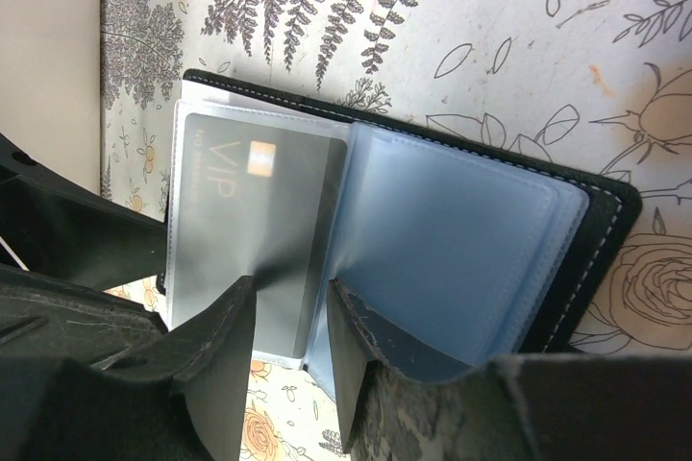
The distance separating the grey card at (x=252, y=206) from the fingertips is 0.032 meters.
